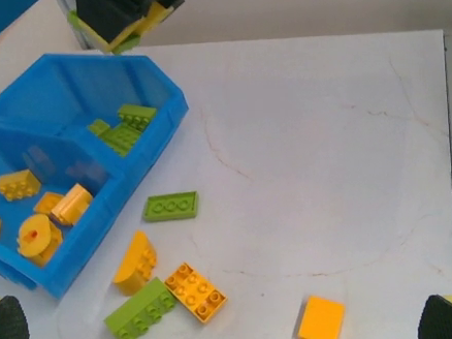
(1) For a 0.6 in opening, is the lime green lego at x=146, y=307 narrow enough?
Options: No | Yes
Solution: No
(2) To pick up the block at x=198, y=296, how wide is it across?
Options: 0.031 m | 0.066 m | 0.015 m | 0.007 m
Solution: 0.031 m
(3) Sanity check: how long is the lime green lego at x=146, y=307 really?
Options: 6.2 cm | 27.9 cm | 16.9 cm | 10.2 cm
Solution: 6.2 cm
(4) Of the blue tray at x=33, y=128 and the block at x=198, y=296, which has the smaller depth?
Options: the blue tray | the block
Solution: the block
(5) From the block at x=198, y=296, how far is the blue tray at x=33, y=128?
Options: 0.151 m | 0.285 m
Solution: 0.285 m
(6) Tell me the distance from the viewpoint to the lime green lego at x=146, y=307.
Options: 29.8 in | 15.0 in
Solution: 15.0 in
